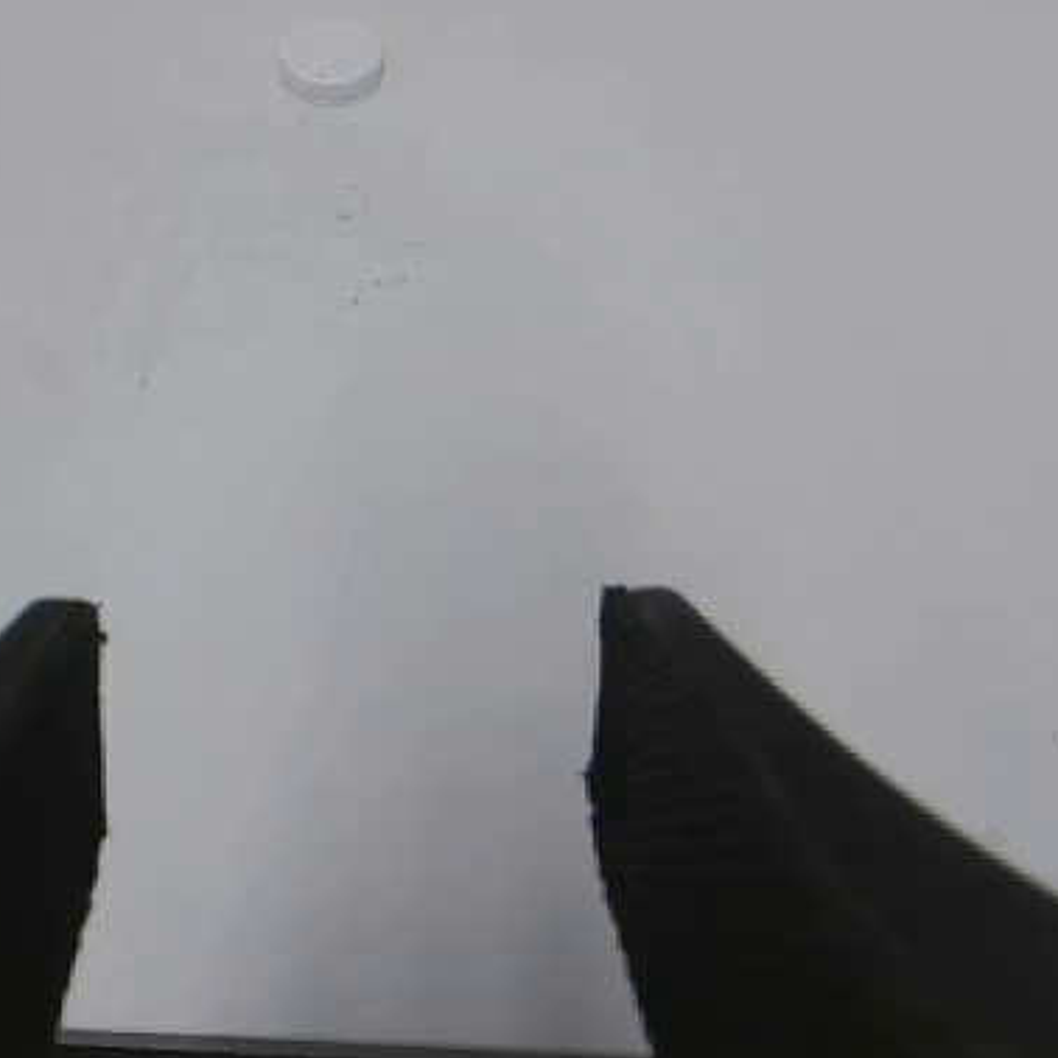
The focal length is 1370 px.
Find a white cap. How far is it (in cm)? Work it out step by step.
Location: (331, 62)
Endpoints: (281, 61), (382, 61)
Apparent span = 382 - 281 = 101 px
Real span ≈ 3.9 cm
Distance = focal length × real span / apparent span = 1370 × 3.9 / 101 = 52.9 cm
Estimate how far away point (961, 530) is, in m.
0.412
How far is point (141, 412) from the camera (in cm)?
43.1
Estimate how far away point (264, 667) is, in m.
0.380
